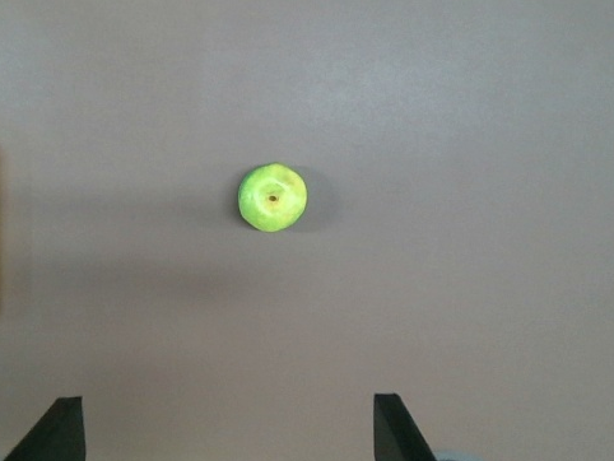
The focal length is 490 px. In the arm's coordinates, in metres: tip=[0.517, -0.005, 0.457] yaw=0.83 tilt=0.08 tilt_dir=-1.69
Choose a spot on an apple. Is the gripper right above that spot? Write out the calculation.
Apple: at (271, 190)
Going straight down, the gripper lands at: (271, 220)
Gap right in the picture ≈ 0.001 m
Gap up in the picture ≈ 0.033 m
Picture right, in the arm's axes = (cos(yaw), sin(yaw)) = (cos(0.83), sin(0.83)) = (0.675, 0.738)
Picture up, in the arm's axes = (-sin(yaw), cos(yaw)) = (-0.738, 0.675)
Move = gap right × picture right + gap up × picture up = 0.001 × (0.675, 0.738) + 0.033 × (-0.738, 0.675) = (-0.024, 0.023) m
New position = tip + move = (0.517, -0.005) + (-0.024, 0.023) = (0.493, 0.018) m
Length of the move = √((-0.024)² + 0.023²) = 0.033 m
Lined up (within 0.02 m)? 0.033 ≥ 0.02, so no
